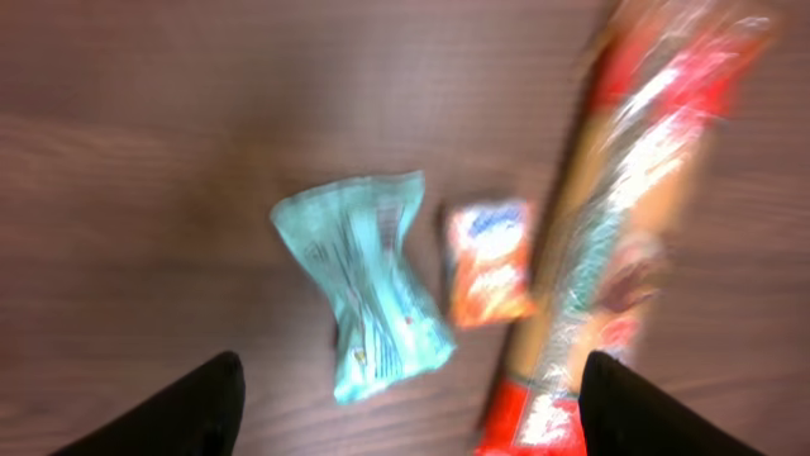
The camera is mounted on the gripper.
1. Does the extended centerline of the gripper come within 2 cm of the pale green plastic packet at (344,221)?
(1) Yes (2) No
2
2. Is the pale green plastic packet beyond where the jaws end up after a 8 cm advance along their pointing direction?
(1) No (2) Yes
2
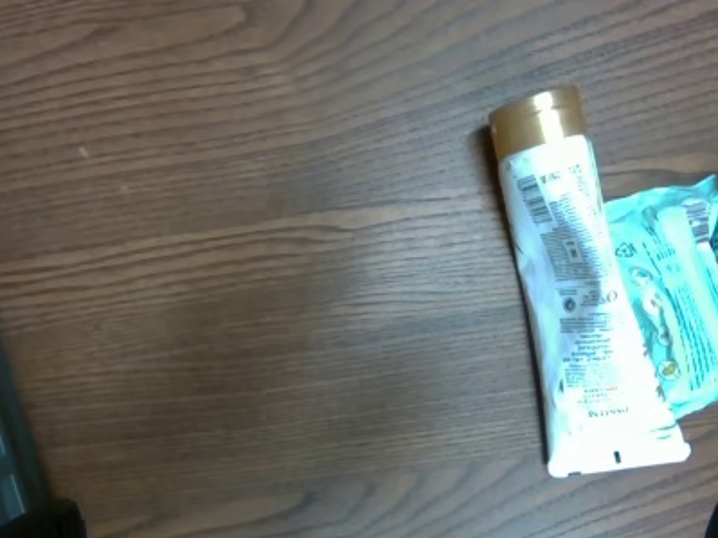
3. Is the pale green plastic packet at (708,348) beyond where the jaws end up after a 30 cm advance along their pointing direction?
(1) No (2) Yes
1
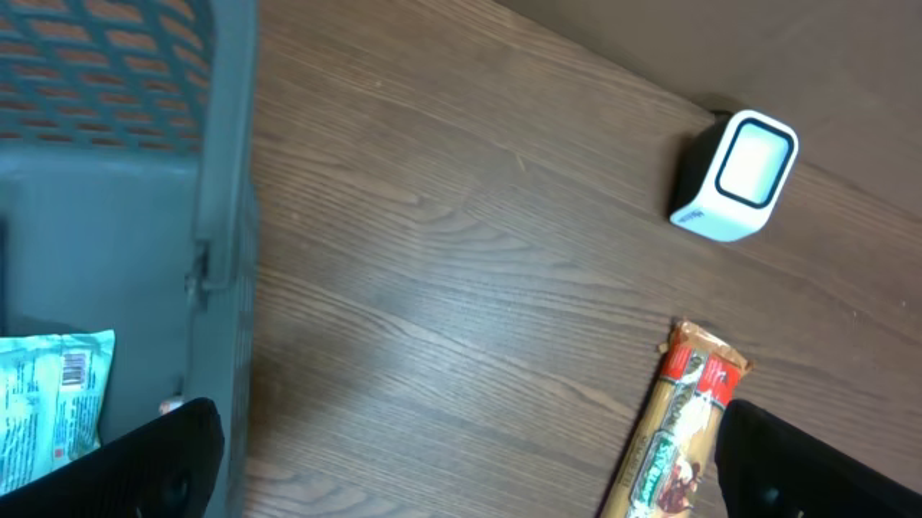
4. Is the pale green plastic packet beyond where the jaws end up after a 30 cm advance along their pointing direction?
(1) No (2) Yes
1
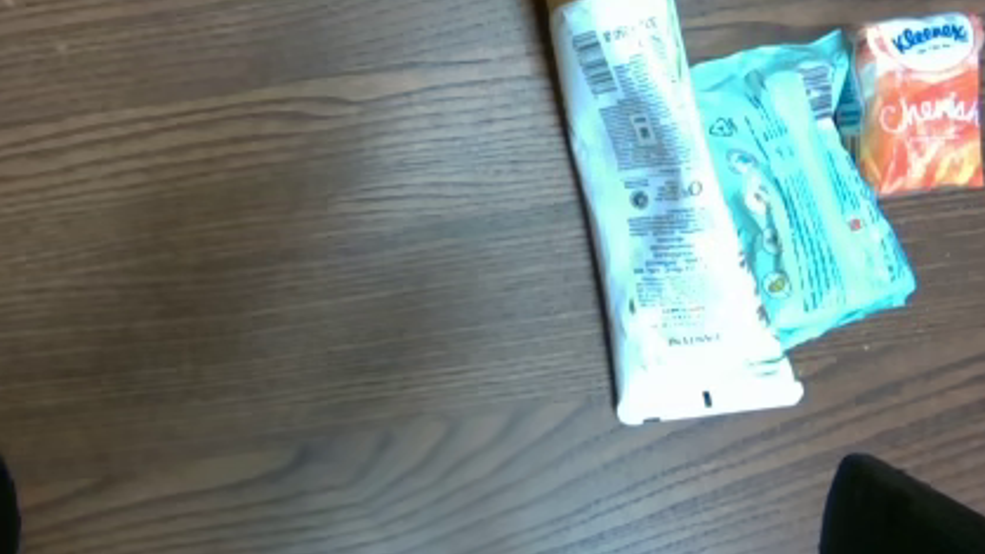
5. Is the teal packet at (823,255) beyond where the jaws end up after a 41 cm advance along their pointing direction?
(1) Yes (2) No
2
